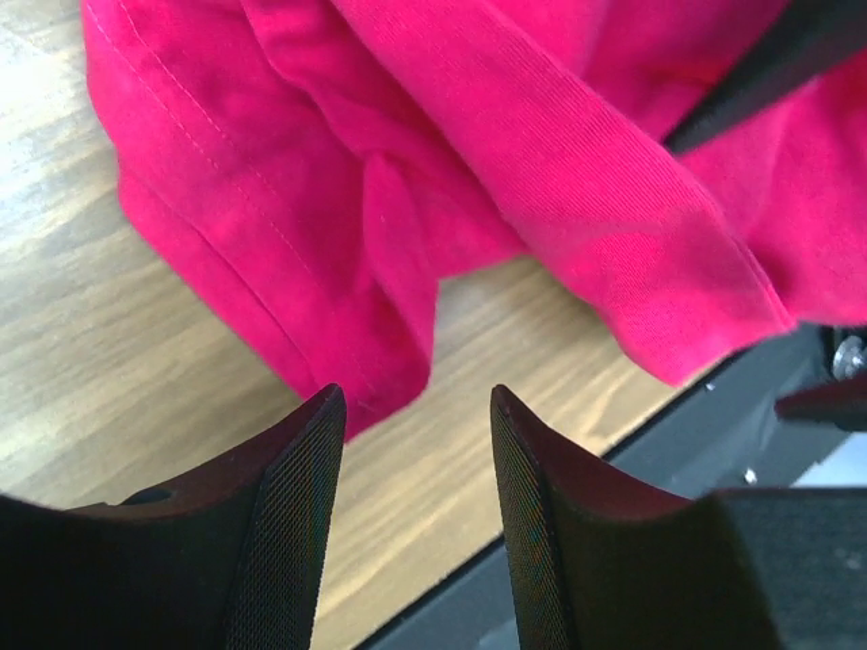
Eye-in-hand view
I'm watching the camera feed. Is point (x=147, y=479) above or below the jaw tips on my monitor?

below

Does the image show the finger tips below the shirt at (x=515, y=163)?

yes

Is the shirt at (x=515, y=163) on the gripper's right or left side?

right

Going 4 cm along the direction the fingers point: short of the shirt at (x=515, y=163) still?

no

